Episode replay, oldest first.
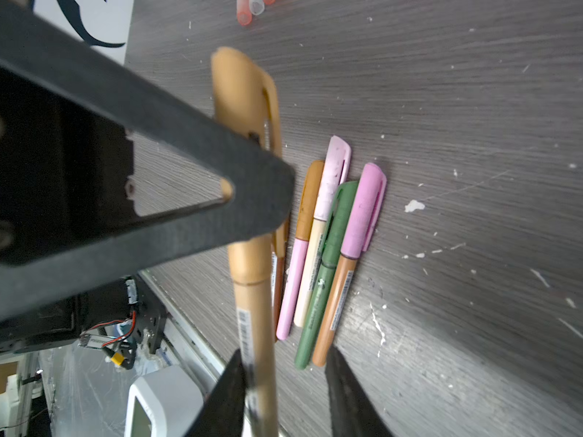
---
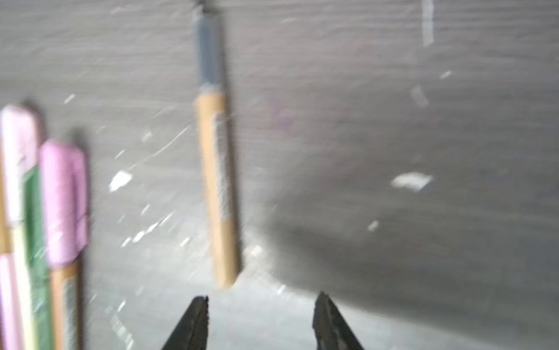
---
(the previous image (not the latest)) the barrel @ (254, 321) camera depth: 0.074 m
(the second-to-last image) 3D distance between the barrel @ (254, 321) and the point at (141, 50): 0.548 m
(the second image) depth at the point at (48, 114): 0.149 m
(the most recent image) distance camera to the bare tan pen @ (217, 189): 0.126 m
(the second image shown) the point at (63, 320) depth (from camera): 0.153 m
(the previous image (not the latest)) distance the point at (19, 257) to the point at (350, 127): 0.179 m
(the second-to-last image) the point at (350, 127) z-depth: 0.182 m
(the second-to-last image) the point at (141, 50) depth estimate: 0.442 m
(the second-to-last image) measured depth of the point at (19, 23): 0.041 m
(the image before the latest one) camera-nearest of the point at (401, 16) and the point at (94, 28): The point at (401, 16)
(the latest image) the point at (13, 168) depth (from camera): 0.145 m
